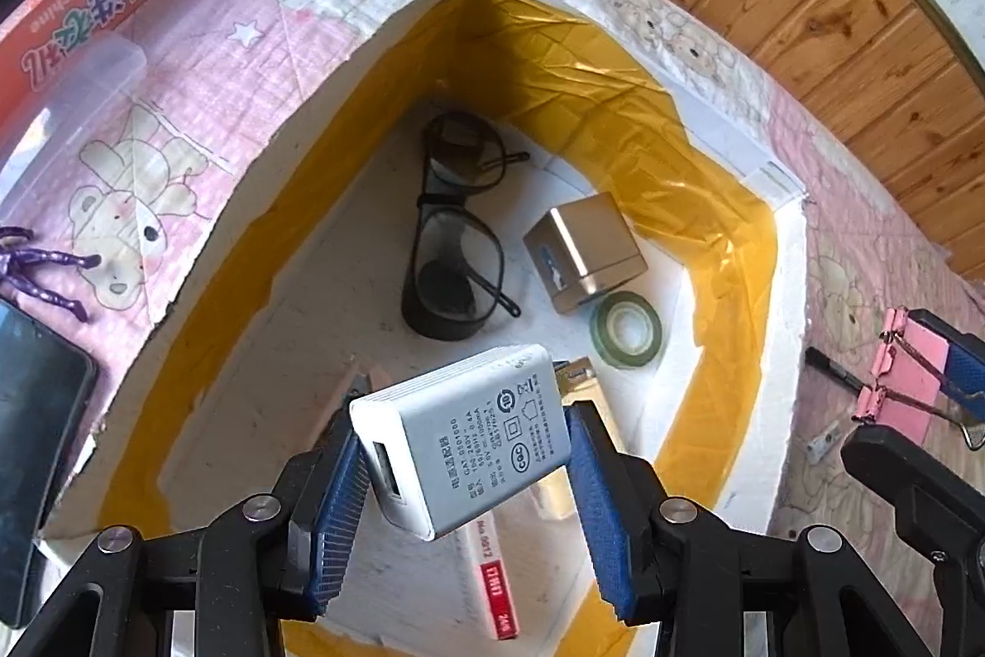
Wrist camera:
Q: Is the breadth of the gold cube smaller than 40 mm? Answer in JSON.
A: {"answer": false}
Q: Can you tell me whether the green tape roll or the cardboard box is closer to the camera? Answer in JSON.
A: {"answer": "cardboard box"}
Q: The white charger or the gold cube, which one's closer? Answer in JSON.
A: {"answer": "white charger"}
